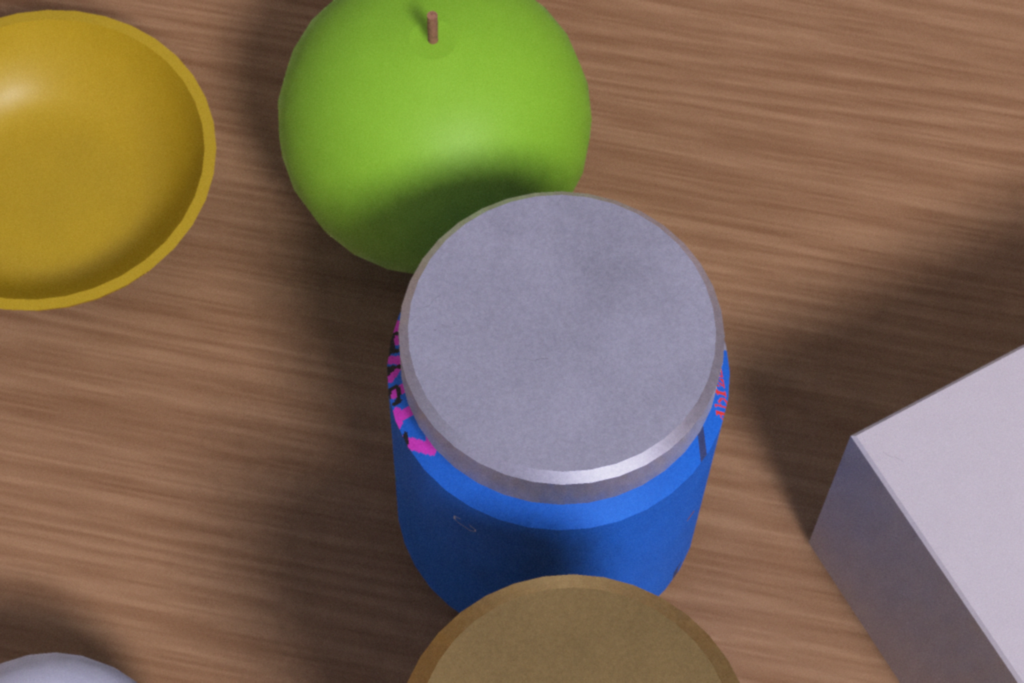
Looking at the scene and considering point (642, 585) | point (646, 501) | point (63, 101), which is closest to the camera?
point (646, 501)

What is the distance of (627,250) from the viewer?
469mm

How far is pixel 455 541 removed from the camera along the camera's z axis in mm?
489

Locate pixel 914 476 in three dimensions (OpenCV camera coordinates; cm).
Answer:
(8.8, 2.9, 48.2)

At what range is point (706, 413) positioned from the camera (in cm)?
46.2

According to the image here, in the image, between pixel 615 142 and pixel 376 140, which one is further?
pixel 615 142

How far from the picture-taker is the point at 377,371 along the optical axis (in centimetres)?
56.5

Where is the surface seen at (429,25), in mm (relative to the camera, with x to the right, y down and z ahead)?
(-19, -74, 516)

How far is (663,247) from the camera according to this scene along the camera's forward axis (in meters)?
0.469

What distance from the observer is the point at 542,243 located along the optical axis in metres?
0.469

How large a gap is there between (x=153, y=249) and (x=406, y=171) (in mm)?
81

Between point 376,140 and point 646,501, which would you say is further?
point 376,140

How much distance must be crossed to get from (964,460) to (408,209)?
143mm

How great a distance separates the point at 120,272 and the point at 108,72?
0.199ft

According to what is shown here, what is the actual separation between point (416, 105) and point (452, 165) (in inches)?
0.65

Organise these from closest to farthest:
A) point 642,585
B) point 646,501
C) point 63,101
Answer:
1. point 646,501
2. point 642,585
3. point 63,101

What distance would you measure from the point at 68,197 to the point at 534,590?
0.224 m

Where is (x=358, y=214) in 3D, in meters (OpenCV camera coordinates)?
(-0.037, -0.031, 0.532)

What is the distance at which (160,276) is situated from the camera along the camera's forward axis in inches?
22.68

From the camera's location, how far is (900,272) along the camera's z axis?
58.1 centimetres

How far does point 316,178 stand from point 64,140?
0.092 m

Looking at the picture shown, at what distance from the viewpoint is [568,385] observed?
0.455 metres

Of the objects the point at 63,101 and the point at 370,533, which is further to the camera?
the point at 63,101
